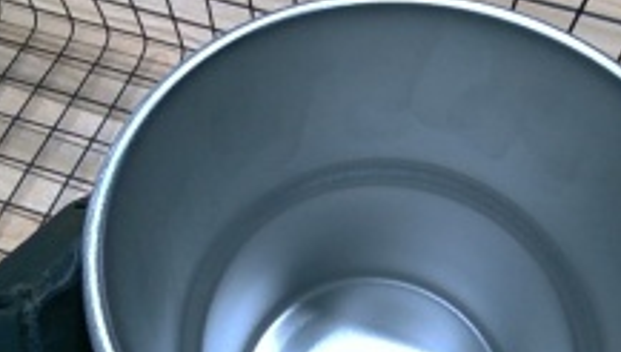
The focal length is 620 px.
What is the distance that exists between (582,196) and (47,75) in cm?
16.8

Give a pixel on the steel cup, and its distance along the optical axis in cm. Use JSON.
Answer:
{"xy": [410, 287], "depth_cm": 11.4}

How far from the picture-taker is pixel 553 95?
0.081 m

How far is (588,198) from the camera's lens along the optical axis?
8.4 centimetres

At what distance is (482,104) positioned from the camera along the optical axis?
0.087 m

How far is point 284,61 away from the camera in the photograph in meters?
0.082

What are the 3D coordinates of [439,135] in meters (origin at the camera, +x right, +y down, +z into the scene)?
(0.019, -0.006, 0.092)

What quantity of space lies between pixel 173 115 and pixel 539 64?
0.047 meters

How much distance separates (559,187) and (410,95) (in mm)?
25

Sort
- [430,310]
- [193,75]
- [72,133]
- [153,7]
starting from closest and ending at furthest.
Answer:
[193,75], [430,310], [72,133], [153,7]

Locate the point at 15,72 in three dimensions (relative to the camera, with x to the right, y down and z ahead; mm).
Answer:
(-91, -32, 200)

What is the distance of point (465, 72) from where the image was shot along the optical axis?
8.5cm

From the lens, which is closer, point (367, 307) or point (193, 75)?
point (193, 75)

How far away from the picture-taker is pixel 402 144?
3.72 inches

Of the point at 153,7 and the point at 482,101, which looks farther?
the point at 153,7

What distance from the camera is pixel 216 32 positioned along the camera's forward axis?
205mm

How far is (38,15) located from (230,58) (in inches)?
6.26

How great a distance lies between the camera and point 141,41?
20.3 cm
